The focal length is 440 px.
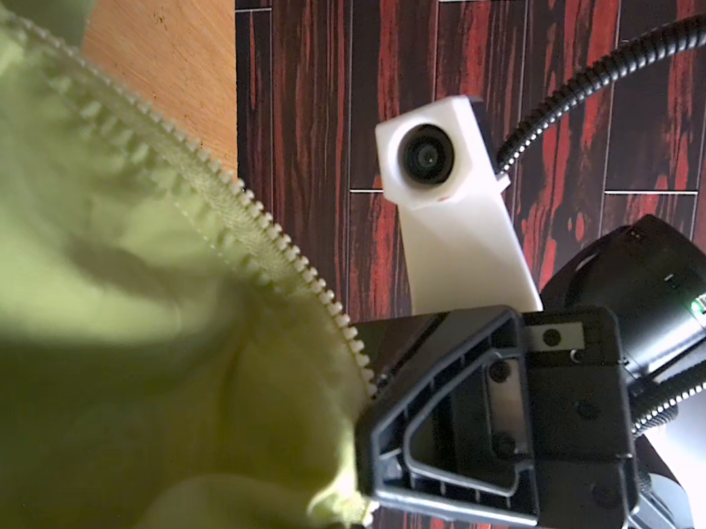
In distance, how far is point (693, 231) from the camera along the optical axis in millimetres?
599

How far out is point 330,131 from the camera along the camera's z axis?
0.624m

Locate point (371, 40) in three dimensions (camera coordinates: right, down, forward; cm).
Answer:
(2.3, -27.5, 61.3)

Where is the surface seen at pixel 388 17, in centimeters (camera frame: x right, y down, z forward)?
(4.6, -30.1, 61.0)

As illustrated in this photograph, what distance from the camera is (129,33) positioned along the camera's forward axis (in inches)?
13.47

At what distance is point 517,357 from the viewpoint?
135 mm

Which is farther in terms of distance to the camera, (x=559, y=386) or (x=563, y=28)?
(x=563, y=28)

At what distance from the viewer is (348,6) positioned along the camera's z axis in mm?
612

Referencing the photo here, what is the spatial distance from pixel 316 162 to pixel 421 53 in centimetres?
18.9

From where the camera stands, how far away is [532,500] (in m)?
0.130

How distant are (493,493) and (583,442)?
0.111ft

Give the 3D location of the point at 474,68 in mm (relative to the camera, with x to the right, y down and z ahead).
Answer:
(157, -236, 606)

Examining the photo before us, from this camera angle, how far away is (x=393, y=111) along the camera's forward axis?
616mm

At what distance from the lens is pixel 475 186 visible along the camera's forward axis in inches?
6.41

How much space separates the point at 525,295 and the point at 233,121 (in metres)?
0.491

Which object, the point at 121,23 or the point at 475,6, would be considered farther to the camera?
the point at 475,6

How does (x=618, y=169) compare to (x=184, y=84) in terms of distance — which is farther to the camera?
(x=618, y=169)

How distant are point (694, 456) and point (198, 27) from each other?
816 mm

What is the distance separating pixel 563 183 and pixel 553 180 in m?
0.014

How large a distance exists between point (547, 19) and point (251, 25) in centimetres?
38.6

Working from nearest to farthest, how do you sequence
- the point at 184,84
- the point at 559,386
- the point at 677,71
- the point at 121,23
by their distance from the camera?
the point at 559,386
the point at 121,23
the point at 184,84
the point at 677,71

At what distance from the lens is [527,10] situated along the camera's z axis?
1.965ft

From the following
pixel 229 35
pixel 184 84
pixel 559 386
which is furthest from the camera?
pixel 229 35
